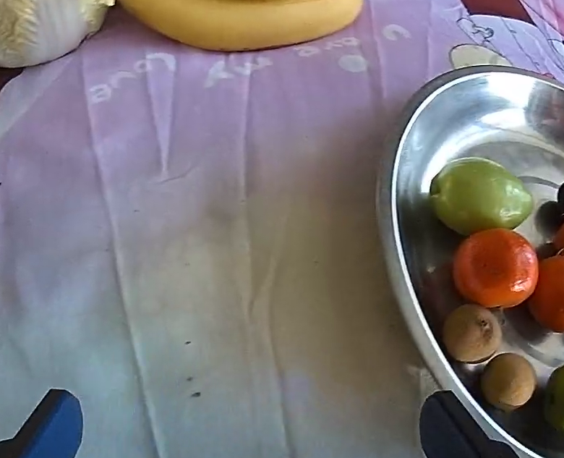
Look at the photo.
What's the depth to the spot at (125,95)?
approximately 23.2 centimeters
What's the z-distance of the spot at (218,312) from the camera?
approximately 18.2 centimeters
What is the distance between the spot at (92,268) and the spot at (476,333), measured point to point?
approximately 16.9 centimeters
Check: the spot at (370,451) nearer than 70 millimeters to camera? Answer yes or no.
no
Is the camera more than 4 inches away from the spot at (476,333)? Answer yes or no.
yes
